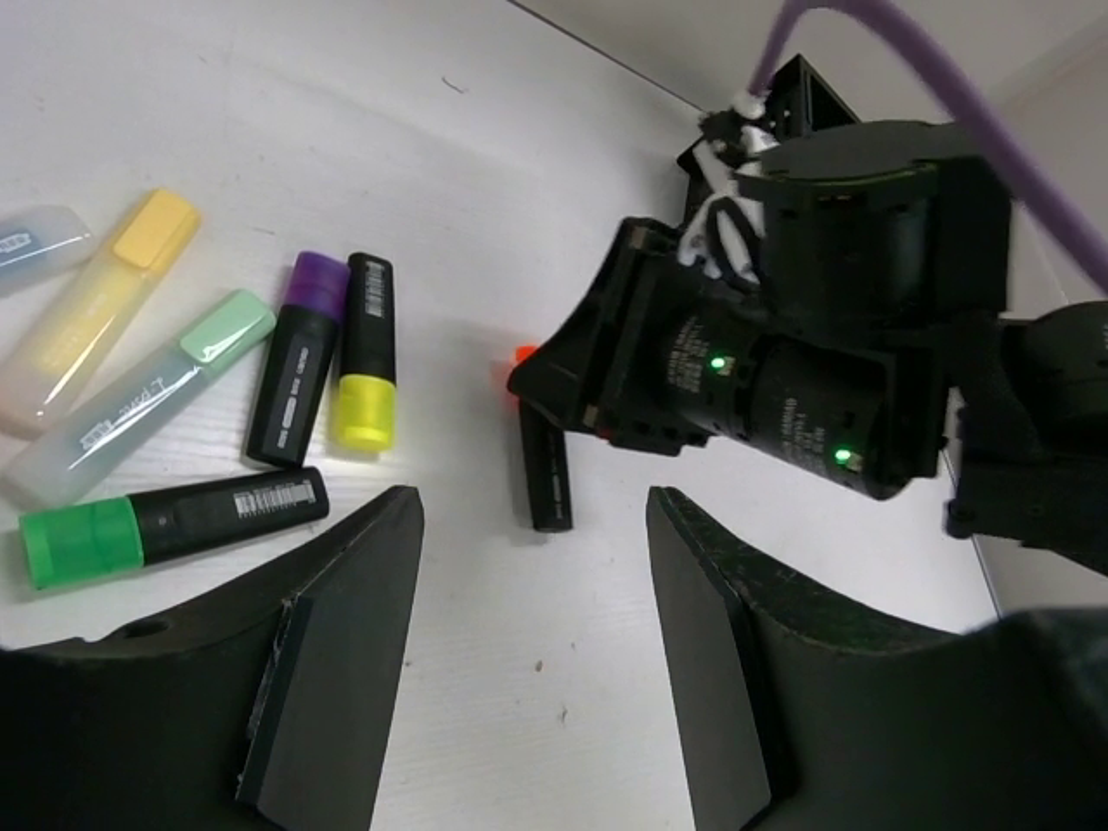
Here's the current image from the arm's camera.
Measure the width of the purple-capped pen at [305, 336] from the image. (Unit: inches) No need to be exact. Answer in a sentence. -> The width of the purple-capped pen at [305, 336] is 1 in.
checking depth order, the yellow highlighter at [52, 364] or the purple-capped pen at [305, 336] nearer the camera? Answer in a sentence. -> Out of the yellow highlighter at [52, 364] and the purple-capped pen at [305, 336], closest to the camera is the yellow highlighter.
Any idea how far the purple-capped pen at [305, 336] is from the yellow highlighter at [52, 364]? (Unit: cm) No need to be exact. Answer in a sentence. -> The distance from the purple-capped pen at [305, 336] to the yellow highlighter at [52, 364] is 9 cm.
